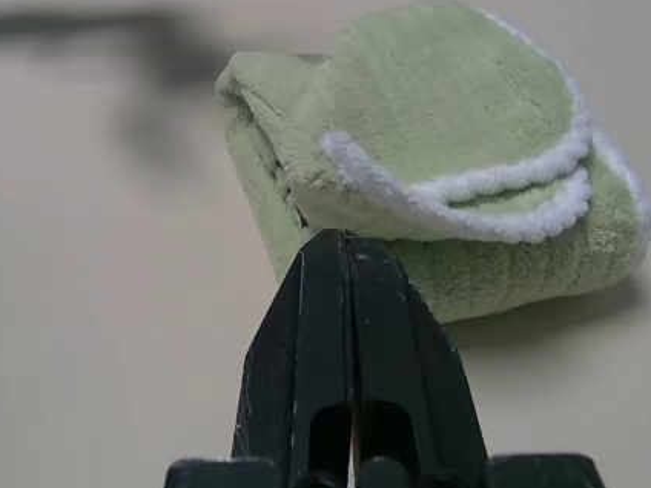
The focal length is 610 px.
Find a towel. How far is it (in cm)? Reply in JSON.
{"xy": [436, 138], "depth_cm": 20.2}
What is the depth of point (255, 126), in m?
0.27
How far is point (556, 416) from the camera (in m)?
0.19
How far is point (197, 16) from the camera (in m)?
0.40
